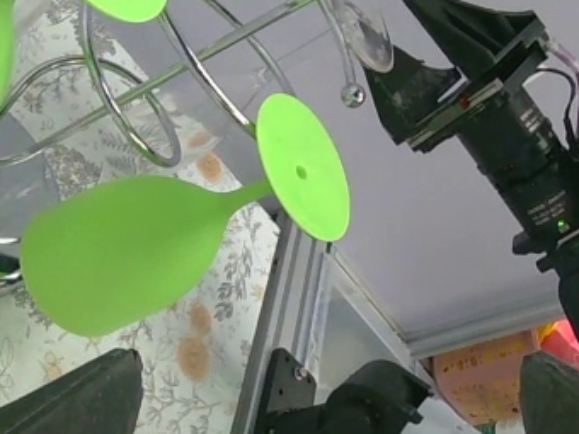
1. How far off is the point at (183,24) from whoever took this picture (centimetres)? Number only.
69.4
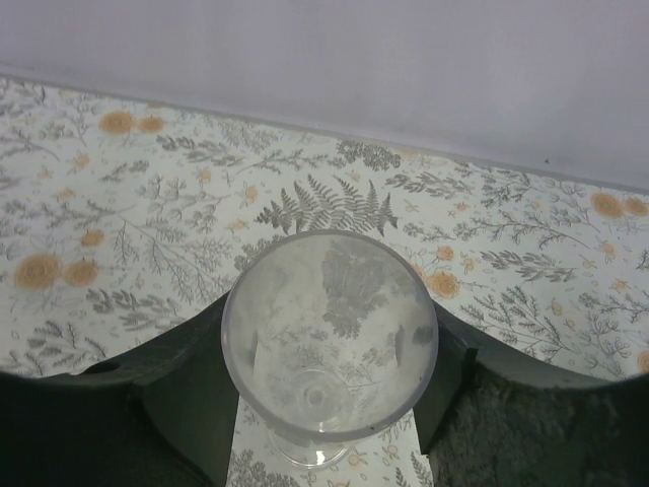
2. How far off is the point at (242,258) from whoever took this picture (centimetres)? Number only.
40.5
